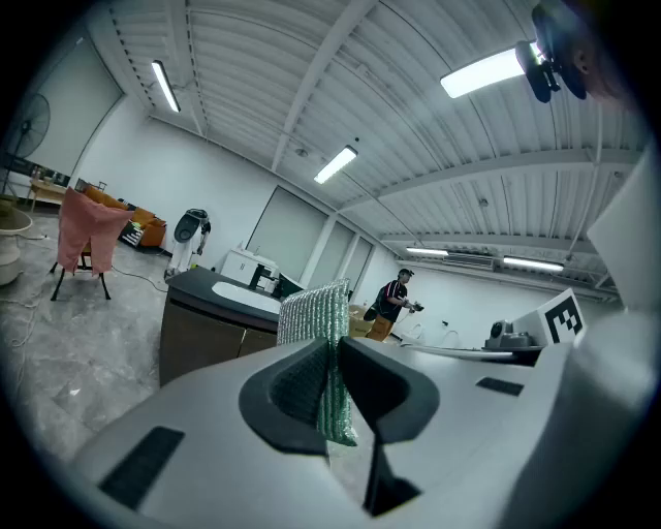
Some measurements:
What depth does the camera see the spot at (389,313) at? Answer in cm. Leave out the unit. 262
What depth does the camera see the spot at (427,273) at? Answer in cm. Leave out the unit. 438
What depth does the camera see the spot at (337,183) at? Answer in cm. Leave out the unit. 307
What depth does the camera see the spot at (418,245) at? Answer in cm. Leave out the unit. 376
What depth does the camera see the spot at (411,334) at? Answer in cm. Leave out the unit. 393
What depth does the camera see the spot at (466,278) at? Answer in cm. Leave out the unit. 341
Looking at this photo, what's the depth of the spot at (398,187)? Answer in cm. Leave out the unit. 231
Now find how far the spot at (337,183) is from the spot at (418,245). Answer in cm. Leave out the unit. 258
